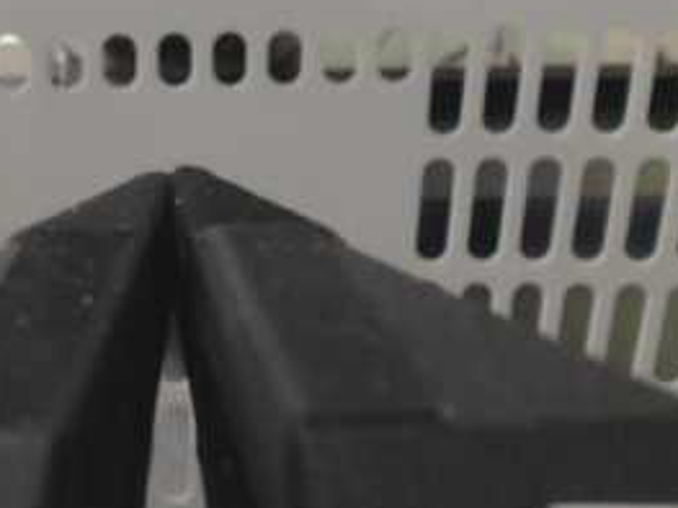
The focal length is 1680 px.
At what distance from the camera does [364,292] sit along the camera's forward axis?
111 millimetres

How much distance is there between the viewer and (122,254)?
122 mm

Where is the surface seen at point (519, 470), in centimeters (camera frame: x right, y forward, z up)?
(0.9, 8.4, -1.0)

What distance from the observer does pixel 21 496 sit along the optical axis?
8.0cm

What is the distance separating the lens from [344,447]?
0.09 m

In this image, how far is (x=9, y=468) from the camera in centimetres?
8.2

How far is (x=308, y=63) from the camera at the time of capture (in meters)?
0.45

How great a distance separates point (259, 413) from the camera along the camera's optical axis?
9.8cm

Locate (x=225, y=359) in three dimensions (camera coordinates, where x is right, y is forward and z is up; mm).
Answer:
(-8, 113, -7)

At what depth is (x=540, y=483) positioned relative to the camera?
3.26 inches

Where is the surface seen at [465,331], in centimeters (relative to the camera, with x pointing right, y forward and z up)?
(0.8, 10.3, -0.5)

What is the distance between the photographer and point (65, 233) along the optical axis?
127 mm
